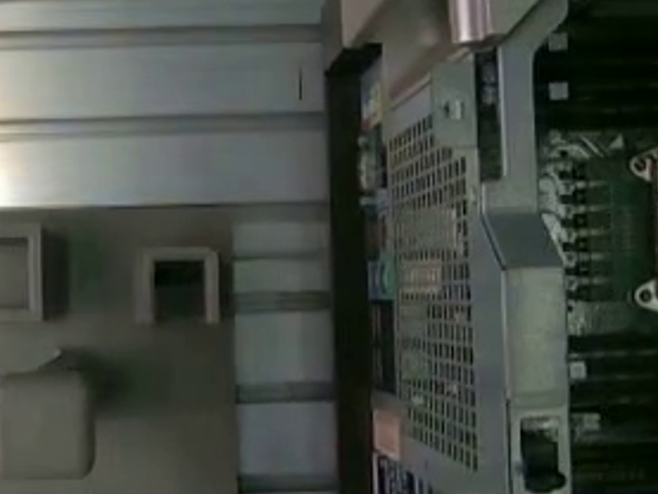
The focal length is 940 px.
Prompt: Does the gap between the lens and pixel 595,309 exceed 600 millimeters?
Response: No.

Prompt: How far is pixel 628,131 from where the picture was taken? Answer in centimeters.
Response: Around 42.7 centimeters.

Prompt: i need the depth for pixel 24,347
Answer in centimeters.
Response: Around 38.7 centimeters.

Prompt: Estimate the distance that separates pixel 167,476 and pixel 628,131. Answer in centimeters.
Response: Around 24.7 centimeters.

